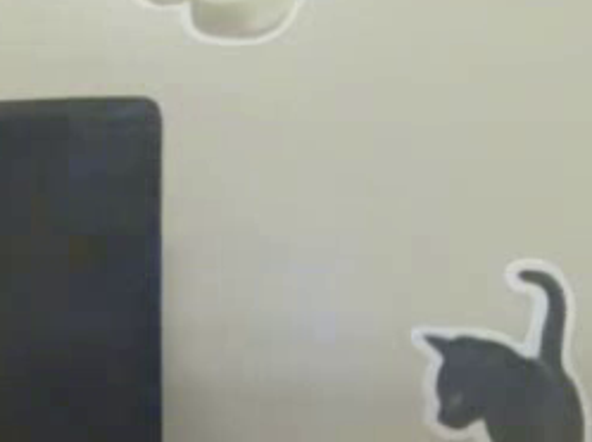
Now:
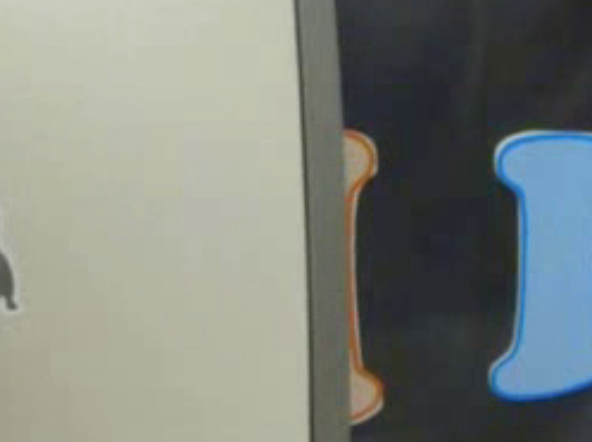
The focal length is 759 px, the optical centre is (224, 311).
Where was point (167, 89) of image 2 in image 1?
out of view
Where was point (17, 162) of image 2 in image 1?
[591, 196]
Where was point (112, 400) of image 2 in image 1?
out of view
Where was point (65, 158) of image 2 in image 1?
out of view
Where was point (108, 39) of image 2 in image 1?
out of view
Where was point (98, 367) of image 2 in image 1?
out of view
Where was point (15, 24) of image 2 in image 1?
out of view
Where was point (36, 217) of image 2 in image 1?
out of view
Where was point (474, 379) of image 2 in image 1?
out of view
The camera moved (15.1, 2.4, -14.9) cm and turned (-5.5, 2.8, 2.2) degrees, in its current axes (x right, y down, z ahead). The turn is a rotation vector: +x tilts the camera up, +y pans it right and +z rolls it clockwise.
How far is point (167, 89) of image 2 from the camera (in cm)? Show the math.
Match in image 1: out of view, so can't triangulate
Depth ~ 29.1 cm
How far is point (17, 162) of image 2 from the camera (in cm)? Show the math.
Match in image 1: (591, 196)
Lens distortion: too large to triangulate
Depth ~ 29.2 cm
